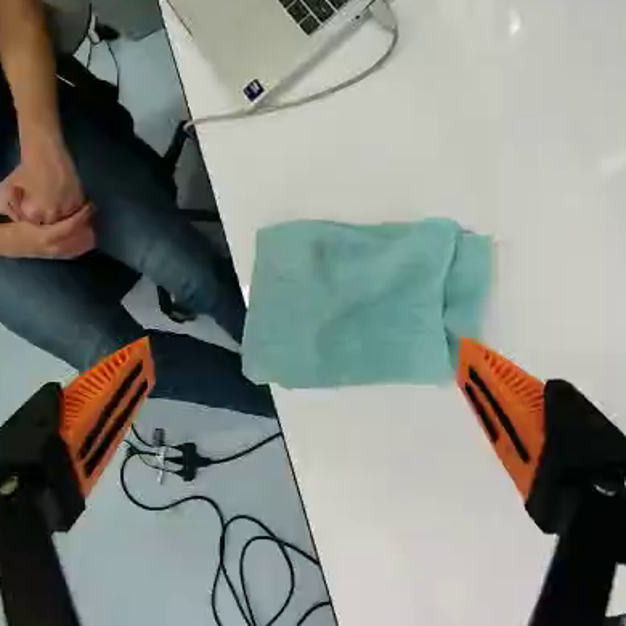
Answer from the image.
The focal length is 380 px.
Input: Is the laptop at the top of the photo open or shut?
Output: The laptop is open, as its keyboard is visible.
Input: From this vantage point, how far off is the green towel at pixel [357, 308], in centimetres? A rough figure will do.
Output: 30cm
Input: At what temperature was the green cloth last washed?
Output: The photo does not show the temperature at which the cloth was last washed, so this cannot be determined.
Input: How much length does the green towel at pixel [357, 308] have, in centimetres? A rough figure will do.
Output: 20cm
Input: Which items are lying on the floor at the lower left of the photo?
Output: Black cables and a black plug
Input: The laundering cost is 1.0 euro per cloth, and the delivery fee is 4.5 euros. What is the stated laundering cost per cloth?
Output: The stated laundering cost is 1.0 euro per cloth.
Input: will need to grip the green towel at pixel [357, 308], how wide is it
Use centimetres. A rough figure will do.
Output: 13cm
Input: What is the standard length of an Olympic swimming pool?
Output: 50 metres
